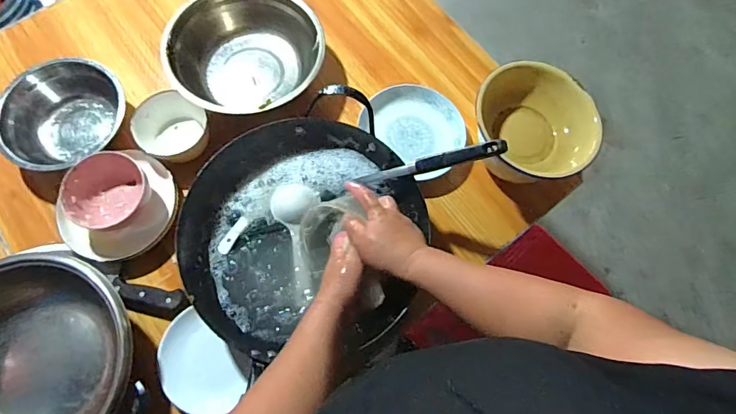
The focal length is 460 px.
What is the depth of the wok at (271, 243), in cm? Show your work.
Endpoints: (239, 134), (372, 358)
Real size ≈ 37.1 cm
Size in pixels = √((372 - 239)² + (358 - 134)²) = 261 px
Depth = focal length · real size / size in pixels = 460 · 37.1 / 261 = 65.4 cm
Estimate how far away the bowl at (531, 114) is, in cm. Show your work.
Endpoints: (477, 122), (602, 122)
Real size ≈ 19.5 cm
Size in pixels = 602 - 477 = 125 px
Depth = focal length · real size / size in pixels = 460 · 19.5 / 125 = 71.8 cm
